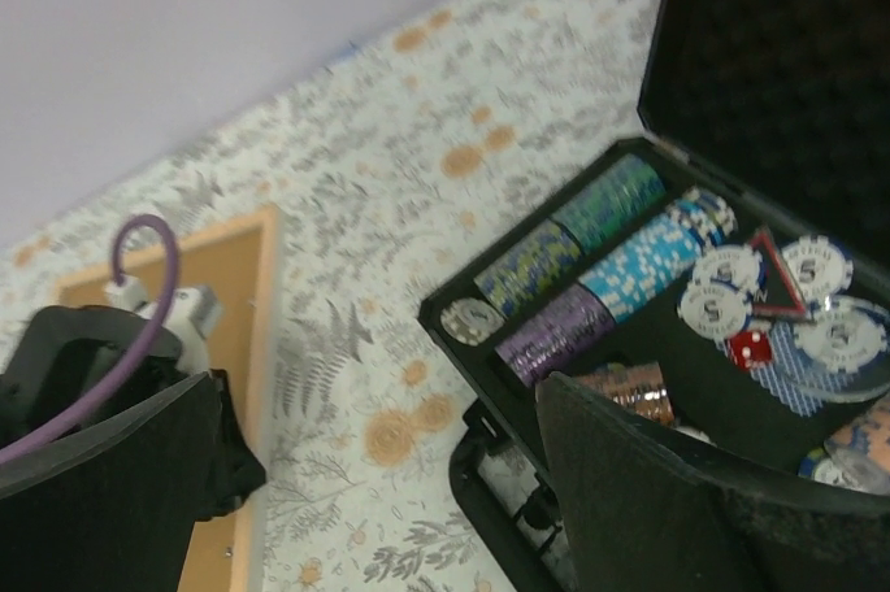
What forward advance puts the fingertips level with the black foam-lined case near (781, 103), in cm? about 21 centimeters
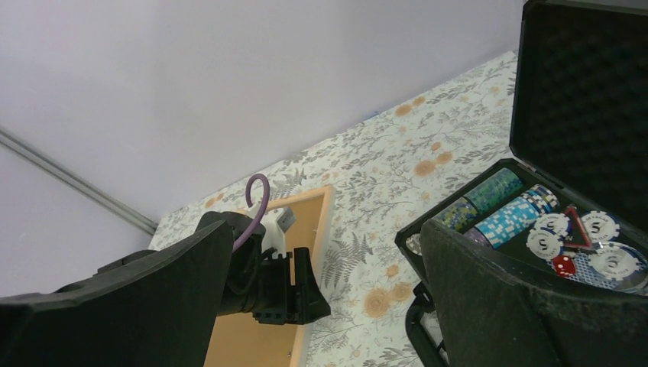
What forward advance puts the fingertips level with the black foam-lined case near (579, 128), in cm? about 20 centimeters
